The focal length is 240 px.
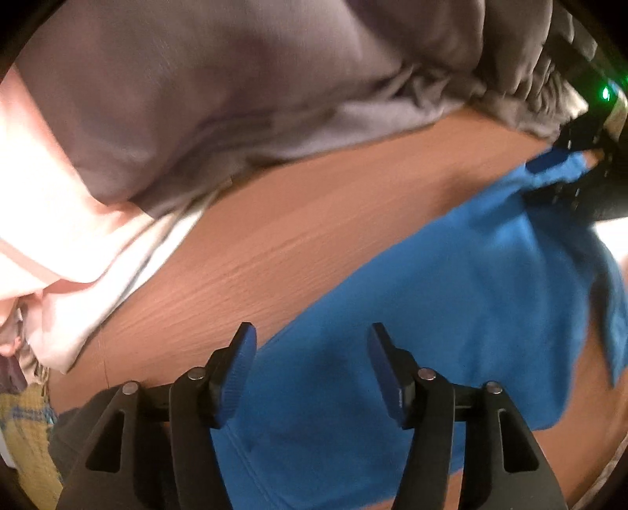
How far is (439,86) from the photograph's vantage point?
0.781 ft

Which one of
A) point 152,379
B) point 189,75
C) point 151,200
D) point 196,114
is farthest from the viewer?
point 151,200

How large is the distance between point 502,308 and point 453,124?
258 mm

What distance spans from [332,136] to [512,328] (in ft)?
0.85

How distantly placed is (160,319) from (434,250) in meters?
0.27

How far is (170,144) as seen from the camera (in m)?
0.16

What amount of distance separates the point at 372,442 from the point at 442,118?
14.76 inches

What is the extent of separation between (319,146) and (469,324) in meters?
0.23

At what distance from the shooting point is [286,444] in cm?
12.9

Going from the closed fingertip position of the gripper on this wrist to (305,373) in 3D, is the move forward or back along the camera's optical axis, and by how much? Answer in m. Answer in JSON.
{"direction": "forward", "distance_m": 0.020}

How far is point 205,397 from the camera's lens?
68mm

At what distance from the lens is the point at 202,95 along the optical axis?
13.2 centimetres

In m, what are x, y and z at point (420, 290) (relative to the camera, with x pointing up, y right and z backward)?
(-0.016, 0.076, -0.157)

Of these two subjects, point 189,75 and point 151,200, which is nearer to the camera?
point 189,75

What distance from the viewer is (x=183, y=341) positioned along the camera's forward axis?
0.668 feet

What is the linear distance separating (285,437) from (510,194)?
283 mm

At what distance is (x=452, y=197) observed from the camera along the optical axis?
0.21m

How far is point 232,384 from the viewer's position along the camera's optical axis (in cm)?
7.9

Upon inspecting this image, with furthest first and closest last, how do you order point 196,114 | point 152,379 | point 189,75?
point 152,379, point 196,114, point 189,75

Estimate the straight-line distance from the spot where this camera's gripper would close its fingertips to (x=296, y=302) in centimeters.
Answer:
7.0

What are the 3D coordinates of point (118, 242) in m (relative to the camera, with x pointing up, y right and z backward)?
(0.030, -0.234, -0.222)

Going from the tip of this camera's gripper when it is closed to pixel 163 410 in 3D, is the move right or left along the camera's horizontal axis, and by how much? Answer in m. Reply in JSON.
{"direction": "left", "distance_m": 0.052}

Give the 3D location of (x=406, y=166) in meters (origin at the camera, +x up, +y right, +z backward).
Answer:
(0.110, 0.103, -0.232)

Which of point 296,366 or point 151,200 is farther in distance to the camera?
point 151,200

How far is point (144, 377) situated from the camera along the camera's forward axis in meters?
0.20

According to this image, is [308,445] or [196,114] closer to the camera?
[308,445]

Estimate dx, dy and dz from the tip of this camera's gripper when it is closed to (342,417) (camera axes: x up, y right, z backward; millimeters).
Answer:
(-60, 20, -1)
